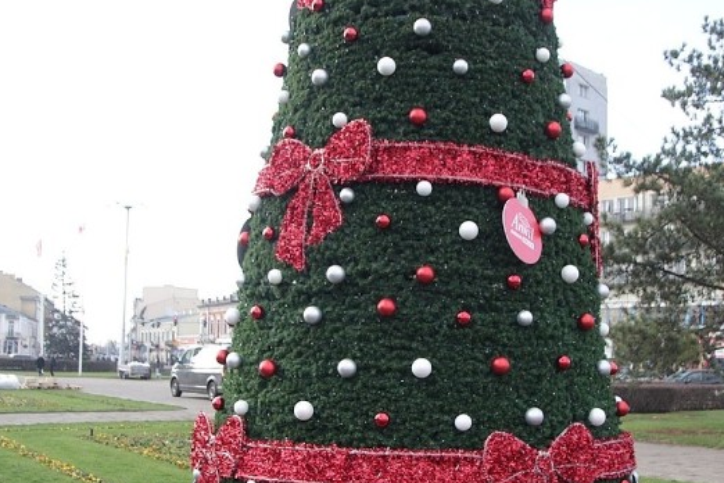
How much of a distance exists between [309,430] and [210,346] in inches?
1111

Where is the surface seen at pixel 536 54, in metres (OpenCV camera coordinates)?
(1.15, -1.23, 5.83)

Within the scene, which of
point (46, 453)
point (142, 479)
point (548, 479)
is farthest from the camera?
point (46, 453)

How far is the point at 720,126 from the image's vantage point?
2254 cm

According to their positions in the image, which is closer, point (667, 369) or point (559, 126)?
point (559, 126)

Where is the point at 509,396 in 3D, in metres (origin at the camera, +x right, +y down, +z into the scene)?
(0.88, 0.92, 5.16)

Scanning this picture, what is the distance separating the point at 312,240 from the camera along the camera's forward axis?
5.51m

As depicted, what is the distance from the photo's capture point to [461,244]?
5.32 metres

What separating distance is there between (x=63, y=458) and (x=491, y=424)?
1052cm

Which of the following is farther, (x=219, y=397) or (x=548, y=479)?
(x=219, y=397)

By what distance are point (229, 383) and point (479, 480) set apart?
6.17ft

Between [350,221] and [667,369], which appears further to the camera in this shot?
[667,369]

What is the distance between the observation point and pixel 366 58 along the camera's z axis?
568cm

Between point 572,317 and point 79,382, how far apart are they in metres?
45.1

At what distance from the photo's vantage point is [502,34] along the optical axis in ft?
18.7

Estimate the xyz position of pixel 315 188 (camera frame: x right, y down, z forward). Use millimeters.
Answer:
(-288, -332, 5553)

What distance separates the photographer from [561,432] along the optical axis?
5235 millimetres

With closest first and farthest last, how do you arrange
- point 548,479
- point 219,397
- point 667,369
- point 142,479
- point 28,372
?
point 548,479, point 219,397, point 142,479, point 667,369, point 28,372

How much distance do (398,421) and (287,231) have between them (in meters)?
1.42

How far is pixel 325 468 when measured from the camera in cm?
512

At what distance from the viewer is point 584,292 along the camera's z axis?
5.70 metres

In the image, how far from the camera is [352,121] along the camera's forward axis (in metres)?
5.56

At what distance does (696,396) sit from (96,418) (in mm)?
21771
